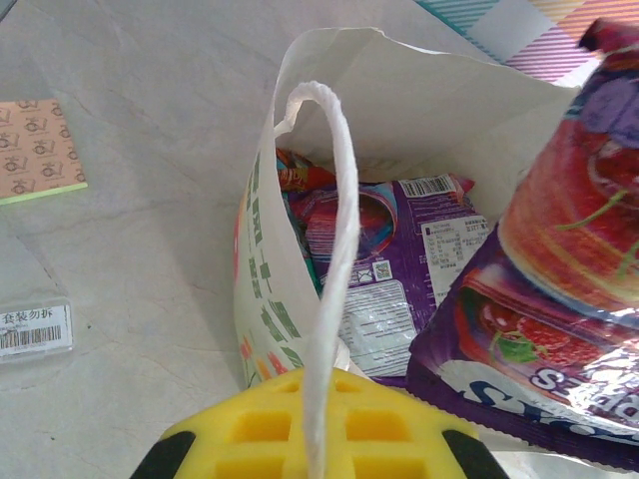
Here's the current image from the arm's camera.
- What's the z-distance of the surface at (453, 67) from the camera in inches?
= 7.2
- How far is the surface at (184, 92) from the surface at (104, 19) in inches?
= 3.8
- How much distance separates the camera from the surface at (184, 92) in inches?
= 15.2
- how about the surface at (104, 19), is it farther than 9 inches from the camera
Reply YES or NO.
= YES
